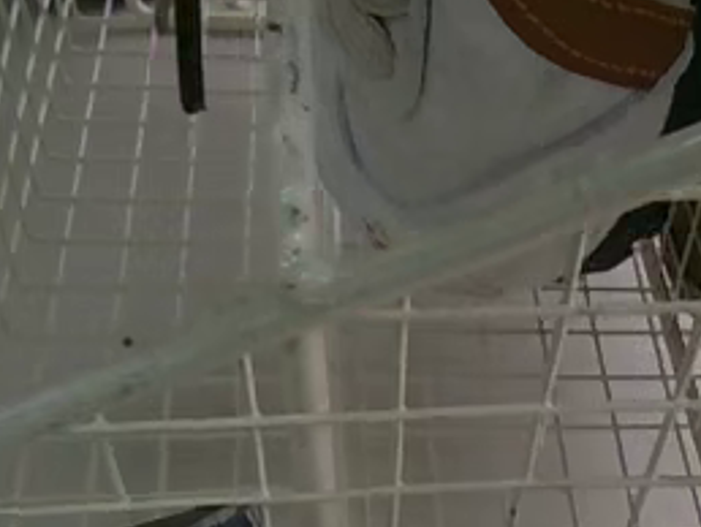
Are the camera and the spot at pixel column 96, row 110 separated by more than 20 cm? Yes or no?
yes

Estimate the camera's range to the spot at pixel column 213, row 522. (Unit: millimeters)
It's about 92 mm away.

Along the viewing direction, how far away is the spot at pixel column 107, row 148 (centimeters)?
Its depth is about 29.3 cm.

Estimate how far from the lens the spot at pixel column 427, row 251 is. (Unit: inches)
The spot at pixel column 427, row 251 sits about 4.0 in away.

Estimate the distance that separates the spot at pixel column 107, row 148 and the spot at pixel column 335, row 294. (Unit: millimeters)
Roughly 200 mm in a straight line.

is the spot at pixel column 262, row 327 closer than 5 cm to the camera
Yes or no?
no

